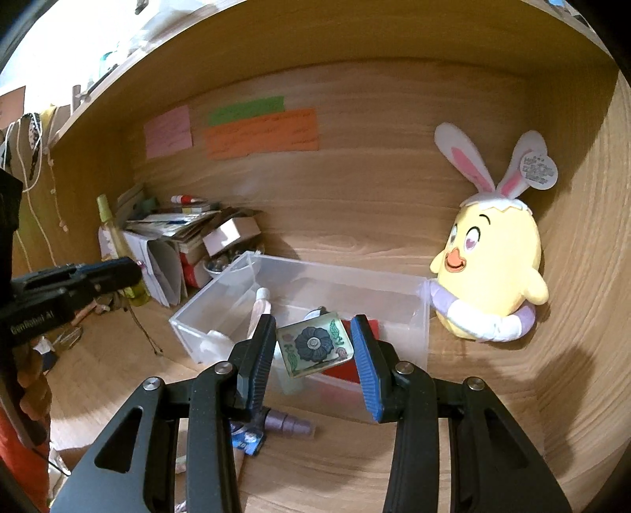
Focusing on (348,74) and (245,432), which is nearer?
(245,432)

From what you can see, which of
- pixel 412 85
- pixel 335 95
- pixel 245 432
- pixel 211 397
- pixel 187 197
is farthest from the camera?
pixel 187 197

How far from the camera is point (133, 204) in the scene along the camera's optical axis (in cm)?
41.9

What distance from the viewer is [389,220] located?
0.354m

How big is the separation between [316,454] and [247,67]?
1.454 ft

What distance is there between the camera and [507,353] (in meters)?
0.224

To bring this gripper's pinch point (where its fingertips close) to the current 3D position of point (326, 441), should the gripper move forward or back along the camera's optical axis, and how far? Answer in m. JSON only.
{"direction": "forward", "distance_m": 0.054}

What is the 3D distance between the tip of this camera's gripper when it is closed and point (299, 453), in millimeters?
147

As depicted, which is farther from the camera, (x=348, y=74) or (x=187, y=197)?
(x=187, y=197)

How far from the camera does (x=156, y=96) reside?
258 mm

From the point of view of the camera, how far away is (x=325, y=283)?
0.324 meters

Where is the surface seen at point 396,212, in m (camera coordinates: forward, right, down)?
(0.345, 0.128, -0.075)

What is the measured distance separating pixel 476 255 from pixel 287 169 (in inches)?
11.51

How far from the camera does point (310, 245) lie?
416mm

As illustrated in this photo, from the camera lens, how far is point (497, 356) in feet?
0.741

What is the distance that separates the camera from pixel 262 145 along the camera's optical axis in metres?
0.350

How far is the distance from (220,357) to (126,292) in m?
0.300

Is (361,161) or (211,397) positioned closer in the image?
(211,397)

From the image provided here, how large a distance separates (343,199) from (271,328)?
291 millimetres

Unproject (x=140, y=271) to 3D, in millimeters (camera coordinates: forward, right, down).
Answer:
(149, -126, 7)

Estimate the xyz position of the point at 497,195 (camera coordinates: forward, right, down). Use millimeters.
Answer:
(212, 217, -78)

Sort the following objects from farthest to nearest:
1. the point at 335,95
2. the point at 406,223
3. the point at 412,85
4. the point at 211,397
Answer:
the point at 406,223, the point at 335,95, the point at 412,85, the point at 211,397

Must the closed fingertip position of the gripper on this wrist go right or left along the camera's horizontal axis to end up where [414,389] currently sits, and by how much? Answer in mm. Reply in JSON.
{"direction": "right", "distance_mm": 30}

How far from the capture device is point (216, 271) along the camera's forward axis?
1.194 ft

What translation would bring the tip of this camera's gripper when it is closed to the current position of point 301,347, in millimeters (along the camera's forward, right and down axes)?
(-14, -6, 5)

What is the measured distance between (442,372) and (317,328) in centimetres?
20.6

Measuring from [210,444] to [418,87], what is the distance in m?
0.380
